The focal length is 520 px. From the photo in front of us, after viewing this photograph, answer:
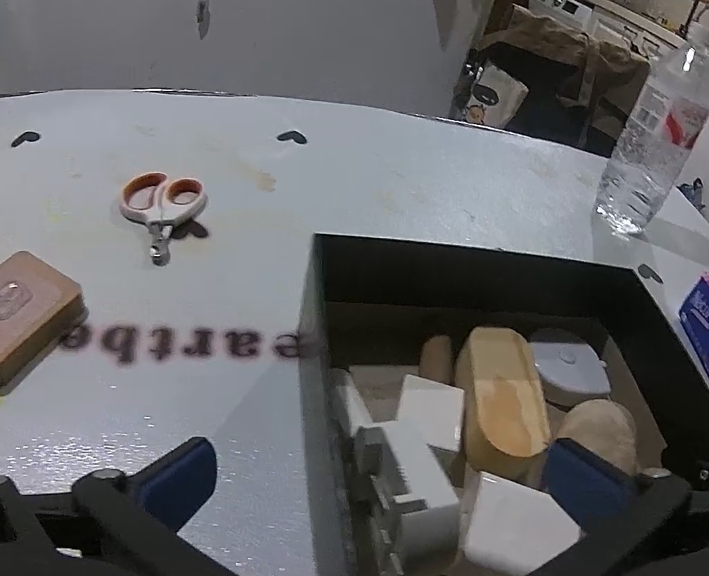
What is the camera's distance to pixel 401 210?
16.08 inches

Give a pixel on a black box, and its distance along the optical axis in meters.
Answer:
(473,268), 0.272 meters

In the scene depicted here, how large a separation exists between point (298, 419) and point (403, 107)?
1.031 metres

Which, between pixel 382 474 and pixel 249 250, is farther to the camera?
pixel 249 250

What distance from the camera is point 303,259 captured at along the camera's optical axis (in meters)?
0.341

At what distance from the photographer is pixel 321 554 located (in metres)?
0.182

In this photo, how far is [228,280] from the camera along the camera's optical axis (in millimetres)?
311

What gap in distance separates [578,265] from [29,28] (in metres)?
1.163

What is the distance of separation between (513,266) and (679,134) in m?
0.276

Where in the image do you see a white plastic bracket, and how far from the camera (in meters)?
(404, 476), 0.174 meters

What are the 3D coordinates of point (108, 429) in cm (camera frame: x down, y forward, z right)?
(6.5, 22.0, -11.8)

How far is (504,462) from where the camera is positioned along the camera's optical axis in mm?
225

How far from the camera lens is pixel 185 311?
286 millimetres

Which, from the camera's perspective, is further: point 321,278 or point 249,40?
point 249,40

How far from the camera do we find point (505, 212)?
442mm

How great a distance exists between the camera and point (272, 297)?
12.13 inches

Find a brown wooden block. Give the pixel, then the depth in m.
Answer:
(12,309), 0.238 m

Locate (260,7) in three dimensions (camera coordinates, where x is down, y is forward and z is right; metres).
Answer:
(-0.581, 0.949, -0.200)

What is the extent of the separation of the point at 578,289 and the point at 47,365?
0.305 m

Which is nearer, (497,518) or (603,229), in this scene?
(497,518)
